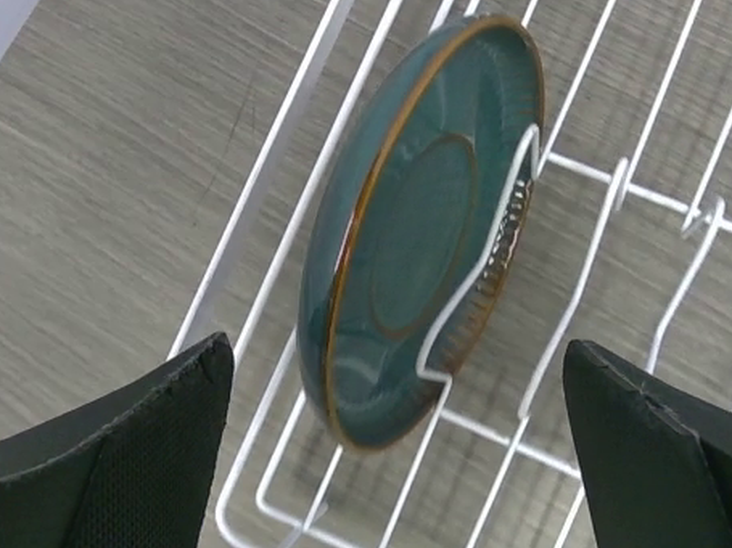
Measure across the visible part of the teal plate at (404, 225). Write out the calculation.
Actual size: about 11.7 cm
Edges: (346, 443), (485, 17)
Size in the image = sqrt((485 - 346)^2 + (443 - 17)^2) = 448 px
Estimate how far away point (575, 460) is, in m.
0.26
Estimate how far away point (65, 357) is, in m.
0.27
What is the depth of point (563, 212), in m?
0.27
